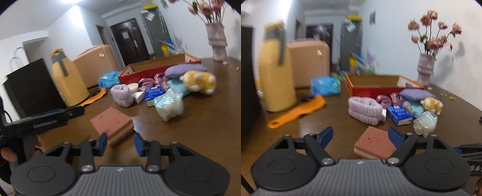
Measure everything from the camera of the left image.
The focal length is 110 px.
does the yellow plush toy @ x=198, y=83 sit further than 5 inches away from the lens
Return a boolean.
True
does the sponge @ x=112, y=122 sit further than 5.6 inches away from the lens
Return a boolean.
True
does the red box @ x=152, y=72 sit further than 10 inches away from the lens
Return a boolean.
True
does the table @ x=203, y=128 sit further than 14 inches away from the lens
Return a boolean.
False
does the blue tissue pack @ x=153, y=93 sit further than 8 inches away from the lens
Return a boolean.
True
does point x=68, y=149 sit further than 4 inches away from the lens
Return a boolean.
False
